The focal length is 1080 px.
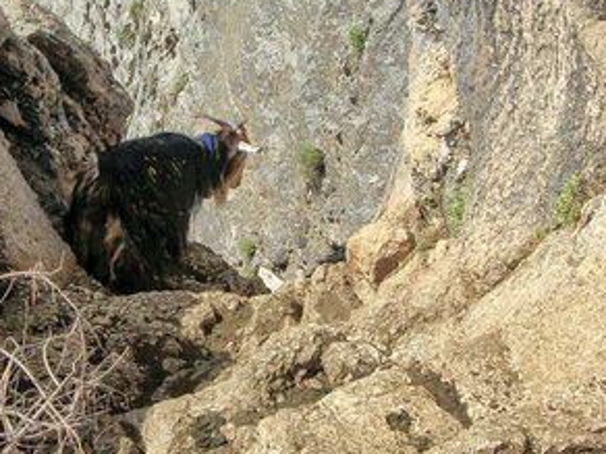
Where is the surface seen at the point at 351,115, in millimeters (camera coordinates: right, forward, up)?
(479, 10757, 1114)

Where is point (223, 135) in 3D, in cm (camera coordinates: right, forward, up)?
(-64, 859, 73)

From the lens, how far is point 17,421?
4.23m

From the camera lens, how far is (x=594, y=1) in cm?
436

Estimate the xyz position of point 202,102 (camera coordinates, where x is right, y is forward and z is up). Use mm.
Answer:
(-1245, 13238, 1540)

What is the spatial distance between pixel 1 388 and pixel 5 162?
8.77 ft

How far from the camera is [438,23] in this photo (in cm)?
575

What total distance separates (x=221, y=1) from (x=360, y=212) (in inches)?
153

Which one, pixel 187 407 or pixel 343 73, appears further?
pixel 343 73

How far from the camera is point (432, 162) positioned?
5.47 metres

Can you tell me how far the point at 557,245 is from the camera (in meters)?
4.33

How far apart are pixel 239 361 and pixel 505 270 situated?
1300 mm

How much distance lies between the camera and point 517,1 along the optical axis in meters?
4.73

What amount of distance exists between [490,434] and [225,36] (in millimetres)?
9936

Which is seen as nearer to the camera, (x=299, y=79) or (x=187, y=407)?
(x=187, y=407)

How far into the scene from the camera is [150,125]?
47.2 feet

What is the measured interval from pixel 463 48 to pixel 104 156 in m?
2.69

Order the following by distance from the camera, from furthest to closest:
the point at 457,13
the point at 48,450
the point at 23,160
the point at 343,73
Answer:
the point at 343,73
the point at 23,160
the point at 457,13
the point at 48,450

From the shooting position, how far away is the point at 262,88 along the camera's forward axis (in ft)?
39.8

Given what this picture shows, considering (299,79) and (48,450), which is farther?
(299,79)

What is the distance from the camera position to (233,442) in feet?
13.6

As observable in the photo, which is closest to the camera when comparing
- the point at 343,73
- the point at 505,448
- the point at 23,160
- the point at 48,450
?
the point at 505,448

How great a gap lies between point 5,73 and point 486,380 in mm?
4111
